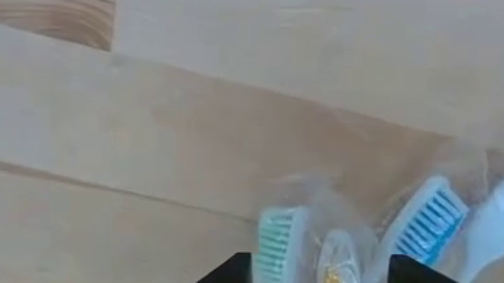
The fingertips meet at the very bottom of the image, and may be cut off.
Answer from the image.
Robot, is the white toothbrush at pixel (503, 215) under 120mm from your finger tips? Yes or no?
Yes.
